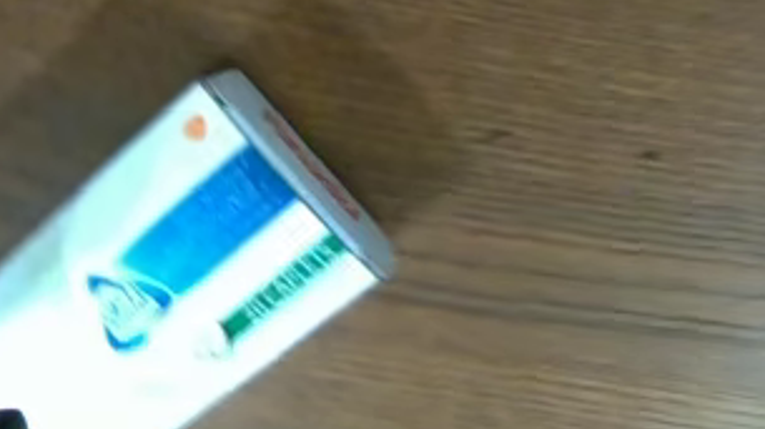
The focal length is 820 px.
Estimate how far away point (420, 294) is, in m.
0.19
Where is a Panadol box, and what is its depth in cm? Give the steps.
Position in the image: (214, 247)
Edges: (22, 244), (185, 425)
Size in the image = sqrt((185 - 22)^2 + (425 - 244)^2) = 244 px
Real size: about 4.9 cm
Distance from the camera = focal length * real size / size in the image = 820 * 4.9 / 244 = 16.5 cm
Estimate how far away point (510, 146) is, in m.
0.18
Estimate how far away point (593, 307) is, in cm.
18.8
